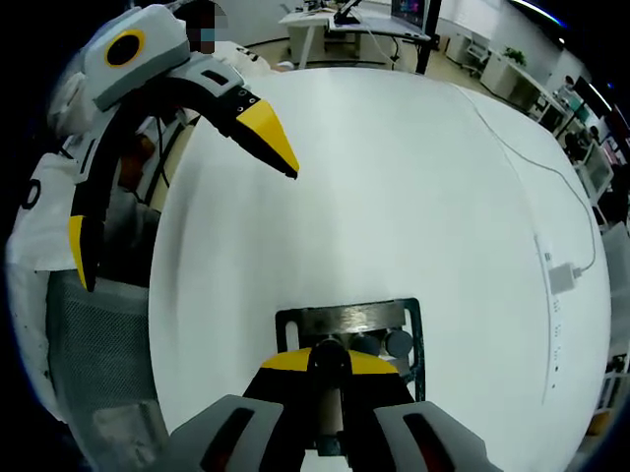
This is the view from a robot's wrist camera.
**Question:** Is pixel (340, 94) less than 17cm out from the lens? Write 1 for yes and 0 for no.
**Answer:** 0

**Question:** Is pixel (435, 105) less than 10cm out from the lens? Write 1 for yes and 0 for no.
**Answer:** 0

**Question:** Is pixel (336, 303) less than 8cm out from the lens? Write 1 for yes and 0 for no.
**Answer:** 0

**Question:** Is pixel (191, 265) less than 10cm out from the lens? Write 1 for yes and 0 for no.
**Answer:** 0

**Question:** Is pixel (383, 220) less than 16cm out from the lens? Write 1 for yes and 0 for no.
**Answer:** 0

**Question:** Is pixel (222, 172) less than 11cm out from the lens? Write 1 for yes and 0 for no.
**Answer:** 0

